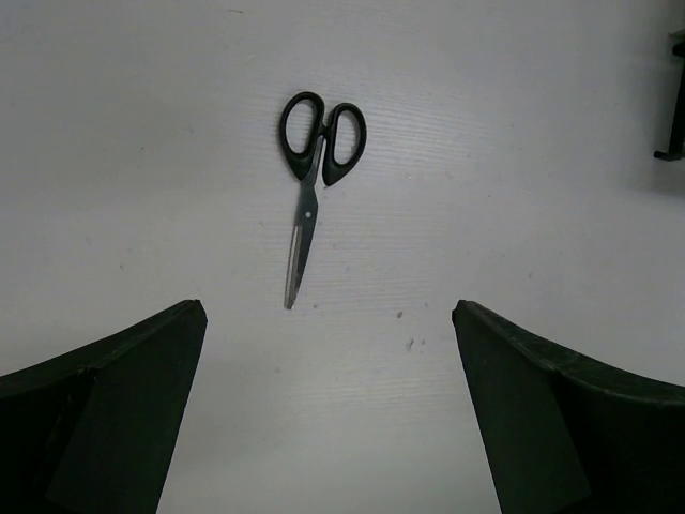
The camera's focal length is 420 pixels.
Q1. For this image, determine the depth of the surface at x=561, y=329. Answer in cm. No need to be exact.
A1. roughly 39cm

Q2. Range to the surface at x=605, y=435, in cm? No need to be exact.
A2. roughly 7cm

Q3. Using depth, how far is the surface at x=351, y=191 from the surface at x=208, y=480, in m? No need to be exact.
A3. roughly 0.24m

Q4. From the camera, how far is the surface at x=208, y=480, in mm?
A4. roughly 310mm

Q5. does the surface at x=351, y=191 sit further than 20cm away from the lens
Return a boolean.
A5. true

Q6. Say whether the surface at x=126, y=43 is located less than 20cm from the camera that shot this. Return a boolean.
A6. false

